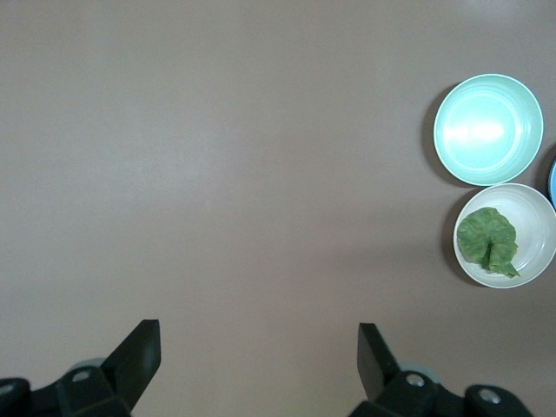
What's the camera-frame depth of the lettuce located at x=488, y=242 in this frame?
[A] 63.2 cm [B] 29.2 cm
A
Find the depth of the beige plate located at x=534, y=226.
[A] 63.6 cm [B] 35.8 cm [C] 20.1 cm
A
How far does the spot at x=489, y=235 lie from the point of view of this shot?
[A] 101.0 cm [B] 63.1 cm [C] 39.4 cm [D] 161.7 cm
B
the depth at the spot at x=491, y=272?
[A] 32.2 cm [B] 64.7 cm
B
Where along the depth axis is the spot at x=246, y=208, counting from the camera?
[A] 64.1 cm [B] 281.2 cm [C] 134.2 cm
A
